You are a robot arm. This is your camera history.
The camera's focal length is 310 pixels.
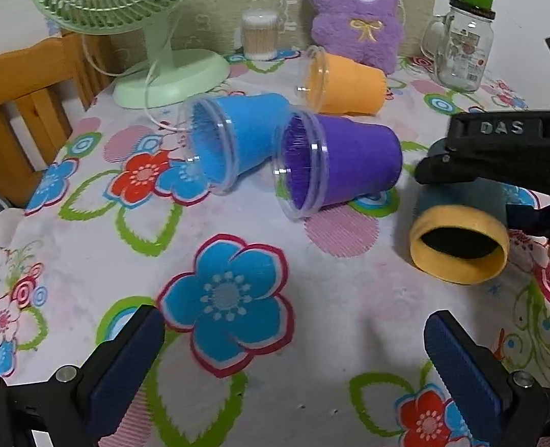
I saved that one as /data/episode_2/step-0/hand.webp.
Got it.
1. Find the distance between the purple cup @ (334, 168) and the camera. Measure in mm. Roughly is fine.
185 mm.
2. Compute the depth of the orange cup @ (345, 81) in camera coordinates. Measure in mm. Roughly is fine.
276 mm.
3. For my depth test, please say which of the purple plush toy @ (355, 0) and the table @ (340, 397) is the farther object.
The purple plush toy.
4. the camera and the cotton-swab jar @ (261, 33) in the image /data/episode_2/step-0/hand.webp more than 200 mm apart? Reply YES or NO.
YES.
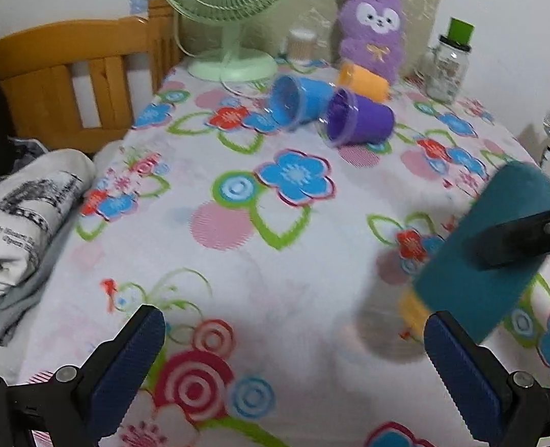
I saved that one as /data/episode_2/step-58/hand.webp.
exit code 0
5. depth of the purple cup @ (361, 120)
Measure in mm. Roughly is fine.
342 mm.
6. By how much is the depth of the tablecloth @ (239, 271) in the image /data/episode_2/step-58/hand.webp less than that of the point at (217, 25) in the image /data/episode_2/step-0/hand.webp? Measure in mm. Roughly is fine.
183 mm.
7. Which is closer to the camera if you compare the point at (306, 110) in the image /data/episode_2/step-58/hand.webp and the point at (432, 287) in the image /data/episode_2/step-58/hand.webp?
The point at (432, 287) in the image /data/episode_2/step-58/hand.webp.
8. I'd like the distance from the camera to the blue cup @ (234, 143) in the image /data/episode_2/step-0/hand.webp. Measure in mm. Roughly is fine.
208 mm.
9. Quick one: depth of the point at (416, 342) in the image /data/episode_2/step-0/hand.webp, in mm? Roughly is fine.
163 mm.
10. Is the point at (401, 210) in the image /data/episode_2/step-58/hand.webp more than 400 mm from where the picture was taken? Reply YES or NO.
NO.
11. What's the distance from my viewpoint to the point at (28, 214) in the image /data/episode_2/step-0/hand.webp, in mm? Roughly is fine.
242 mm.
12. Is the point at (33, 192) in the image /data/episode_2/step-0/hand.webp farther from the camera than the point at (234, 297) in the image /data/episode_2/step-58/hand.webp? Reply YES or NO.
YES.
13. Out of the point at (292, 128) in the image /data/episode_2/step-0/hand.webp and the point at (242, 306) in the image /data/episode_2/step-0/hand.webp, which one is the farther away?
The point at (292, 128) in the image /data/episode_2/step-0/hand.webp.
